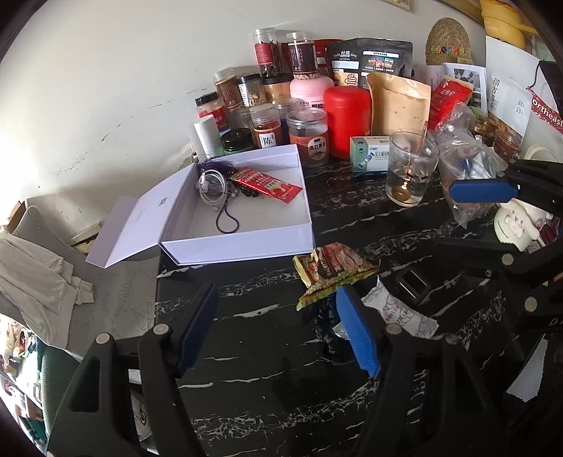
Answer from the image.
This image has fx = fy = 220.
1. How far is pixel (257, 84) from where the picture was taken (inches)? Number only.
20.1
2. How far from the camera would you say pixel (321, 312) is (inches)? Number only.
11.3
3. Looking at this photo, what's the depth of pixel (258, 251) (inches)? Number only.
13.9
